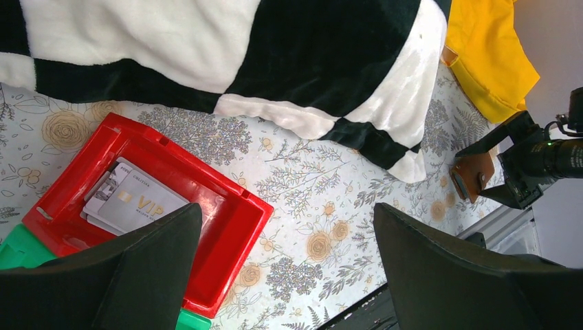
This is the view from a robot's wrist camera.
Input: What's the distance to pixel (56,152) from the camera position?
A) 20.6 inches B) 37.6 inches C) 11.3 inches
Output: C) 11.3 inches
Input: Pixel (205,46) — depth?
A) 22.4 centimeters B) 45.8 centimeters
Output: A) 22.4 centimeters
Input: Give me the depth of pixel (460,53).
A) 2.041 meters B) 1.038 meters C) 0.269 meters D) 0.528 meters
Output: D) 0.528 meters
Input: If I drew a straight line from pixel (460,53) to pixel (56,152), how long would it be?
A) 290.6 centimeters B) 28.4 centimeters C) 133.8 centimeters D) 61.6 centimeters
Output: D) 61.6 centimeters
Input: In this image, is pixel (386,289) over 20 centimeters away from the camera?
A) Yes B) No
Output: A) Yes
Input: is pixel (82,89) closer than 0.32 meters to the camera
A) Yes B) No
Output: A) Yes
